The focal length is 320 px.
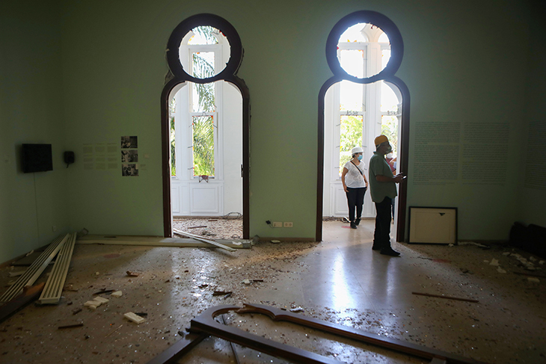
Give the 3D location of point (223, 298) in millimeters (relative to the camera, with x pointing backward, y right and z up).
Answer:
(-3154, -486, -1139)

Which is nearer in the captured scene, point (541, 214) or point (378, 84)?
point (541, 214)

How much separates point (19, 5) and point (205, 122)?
3446mm

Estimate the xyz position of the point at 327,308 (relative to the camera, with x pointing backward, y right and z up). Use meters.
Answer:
(-2.98, 0.50, -1.16)

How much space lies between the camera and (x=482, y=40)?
15.9 feet

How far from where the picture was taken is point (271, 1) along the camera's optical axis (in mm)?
4871

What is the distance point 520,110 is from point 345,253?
345 centimetres

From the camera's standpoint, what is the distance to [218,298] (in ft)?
10.3

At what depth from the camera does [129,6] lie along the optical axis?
197 inches

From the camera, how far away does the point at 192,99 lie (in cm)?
696

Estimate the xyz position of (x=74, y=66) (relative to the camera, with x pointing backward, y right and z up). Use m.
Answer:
(-5.13, -3.15, 1.83)

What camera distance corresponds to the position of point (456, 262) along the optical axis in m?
4.27

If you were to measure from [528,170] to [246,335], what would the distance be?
490 cm

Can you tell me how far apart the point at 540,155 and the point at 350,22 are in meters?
3.35

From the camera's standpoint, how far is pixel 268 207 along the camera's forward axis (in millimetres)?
5117

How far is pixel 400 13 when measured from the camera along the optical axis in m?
4.85

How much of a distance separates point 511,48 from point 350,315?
475 cm

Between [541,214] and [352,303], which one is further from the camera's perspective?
[541,214]

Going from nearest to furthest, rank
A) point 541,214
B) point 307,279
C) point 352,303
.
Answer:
point 352,303
point 307,279
point 541,214

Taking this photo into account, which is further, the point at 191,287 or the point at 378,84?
the point at 378,84

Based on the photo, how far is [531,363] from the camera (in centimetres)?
222

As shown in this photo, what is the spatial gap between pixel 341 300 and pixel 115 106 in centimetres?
441

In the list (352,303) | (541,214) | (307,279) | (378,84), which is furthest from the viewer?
(378,84)
